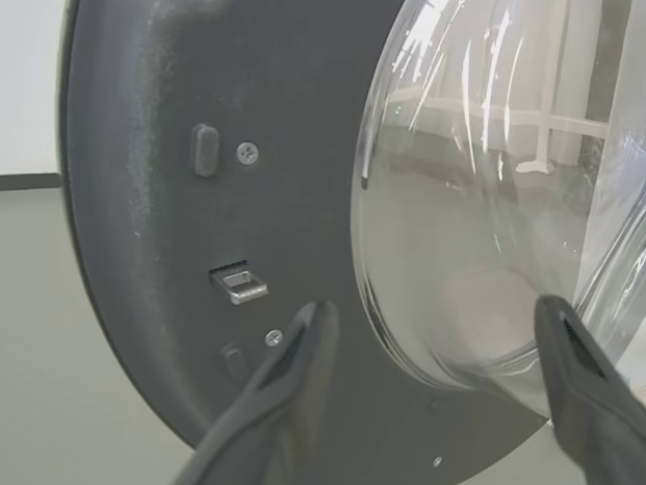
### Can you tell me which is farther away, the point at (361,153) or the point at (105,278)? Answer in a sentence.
Of the two, the point at (361,153) and the point at (105,278), the farther is the point at (361,153).

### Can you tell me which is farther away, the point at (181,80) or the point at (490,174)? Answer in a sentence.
Of the two, the point at (181,80) and the point at (490,174), the farther is the point at (490,174).

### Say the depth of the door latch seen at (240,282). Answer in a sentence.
From the lens, the door latch seen at (240,282) is about 14.7cm away.

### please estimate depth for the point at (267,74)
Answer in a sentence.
Relative to the camera, the point at (267,74) sits at a depth of 13.6cm.

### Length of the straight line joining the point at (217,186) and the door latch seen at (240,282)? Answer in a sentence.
distance from the point at (217,186) to the door latch seen at (240,282) is roughly 2.7cm

